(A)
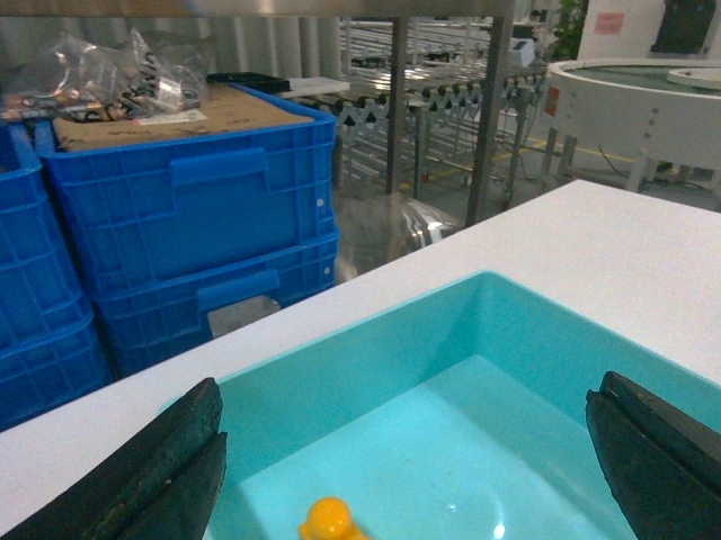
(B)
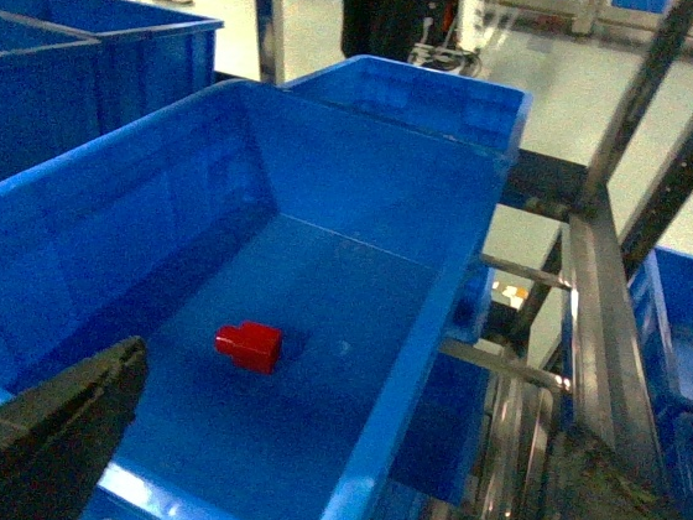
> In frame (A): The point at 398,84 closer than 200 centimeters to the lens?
Yep
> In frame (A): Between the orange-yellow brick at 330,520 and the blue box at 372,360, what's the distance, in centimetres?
14.0
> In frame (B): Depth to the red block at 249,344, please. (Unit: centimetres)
44.6
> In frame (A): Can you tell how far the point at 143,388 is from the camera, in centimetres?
44.8
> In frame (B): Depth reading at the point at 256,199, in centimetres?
67.7
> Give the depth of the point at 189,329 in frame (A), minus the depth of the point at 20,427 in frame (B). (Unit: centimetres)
50.2
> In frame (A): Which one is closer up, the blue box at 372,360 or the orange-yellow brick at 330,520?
orange-yellow brick
